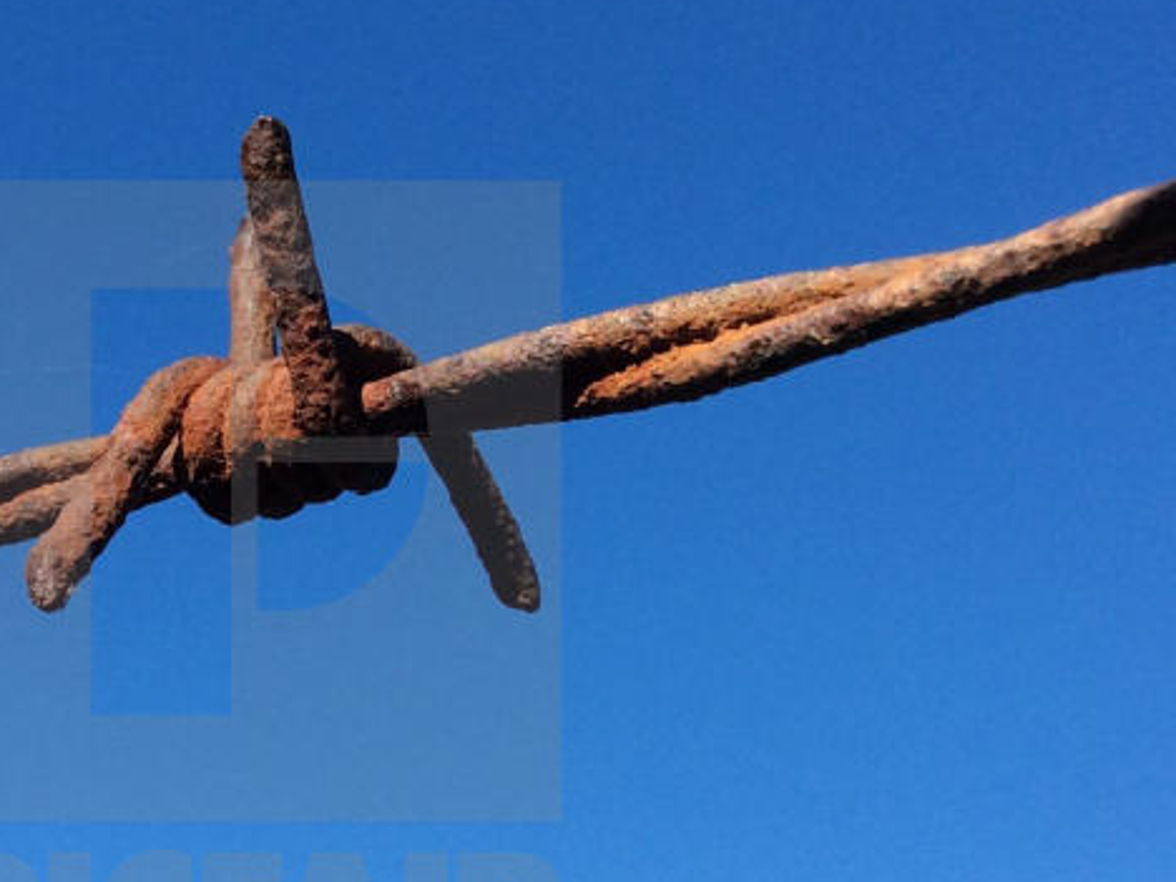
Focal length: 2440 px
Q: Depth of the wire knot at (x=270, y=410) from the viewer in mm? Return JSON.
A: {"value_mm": 116}
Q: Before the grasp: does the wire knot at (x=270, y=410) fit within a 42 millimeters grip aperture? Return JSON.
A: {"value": true}
